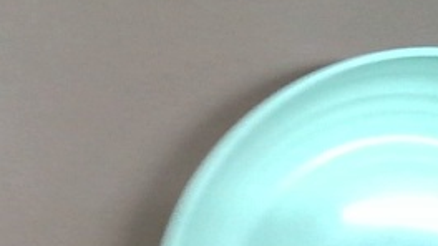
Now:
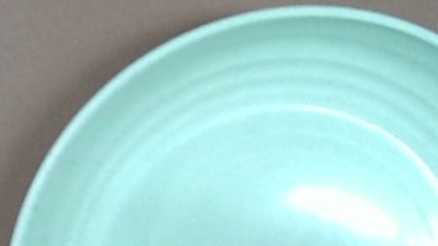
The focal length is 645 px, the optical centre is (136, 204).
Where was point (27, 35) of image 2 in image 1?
[124, 120]
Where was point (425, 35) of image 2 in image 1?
out of view
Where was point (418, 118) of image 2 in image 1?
out of view
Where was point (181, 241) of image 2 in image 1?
out of view
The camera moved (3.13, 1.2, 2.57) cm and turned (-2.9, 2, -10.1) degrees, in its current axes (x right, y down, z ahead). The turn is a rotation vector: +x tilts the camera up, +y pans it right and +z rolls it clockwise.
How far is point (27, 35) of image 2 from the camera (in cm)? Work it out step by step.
Match in image 1: (124, 120)
Lens distortion: small
With the camera's turn undone = (124, 120) rotated by (2.9, -2, 10.1) degrees = (119, 84)
Disparity in x = 119 - 27 = 92 px
Pixels from centre = 119 - 136 = -17 px
Depth = (focal length × move right - pixels from centre × move ahead) / disparity = (645 × 3.13 - (-17) × 2.57) / 92 = (2018.85 - (-43.69)) / 92 = 2062.54 / 92 = 22.4 cm
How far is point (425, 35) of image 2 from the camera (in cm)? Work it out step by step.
Match in image 1: out of view, so can't triangulate
Depth by eye ≈ 20.3 cm
